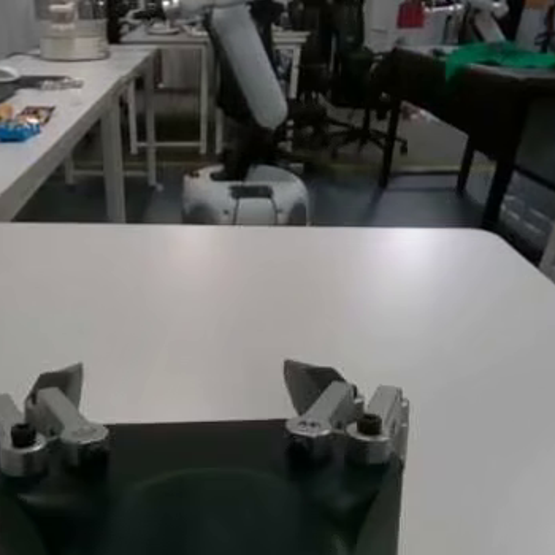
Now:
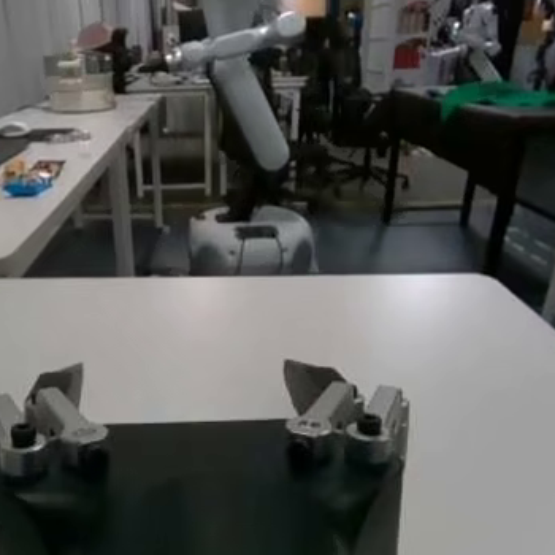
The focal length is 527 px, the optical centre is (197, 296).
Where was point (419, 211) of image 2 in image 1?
[416, 176]
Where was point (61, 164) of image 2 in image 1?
[50, 110]
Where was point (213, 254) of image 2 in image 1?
[207, 213]
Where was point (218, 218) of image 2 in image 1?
[212, 176]
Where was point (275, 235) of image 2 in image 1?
[270, 195]
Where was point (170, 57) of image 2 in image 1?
[167, 4]
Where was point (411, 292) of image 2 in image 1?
[411, 245]
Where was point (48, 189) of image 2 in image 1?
[36, 135]
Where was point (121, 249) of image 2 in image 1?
[112, 203]
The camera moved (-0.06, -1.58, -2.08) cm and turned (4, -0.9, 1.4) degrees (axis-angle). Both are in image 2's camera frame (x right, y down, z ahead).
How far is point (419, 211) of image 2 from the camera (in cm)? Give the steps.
In image 1: (416, 176)
Lens distortion: small
Corrected for the turn = (416, 176) rotated by (-4, 0.9, -1.4) degrees = (420, 208)
Shift in y = 208 − 211 = -3 px, too small to triangulate
Estimated depth ≈ 330.5 cm
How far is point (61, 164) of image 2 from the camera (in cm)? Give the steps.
In image 1: (50, 110)
Lens distortion: small
Corrected for the turn = (50, 110) rotated by (-4, 0.9, -1.4) degrees = (58, 155)
Shift in y = 155 − 164 = -9 px, too small to triangulate
Estimated depth ≈ 117.4 cm
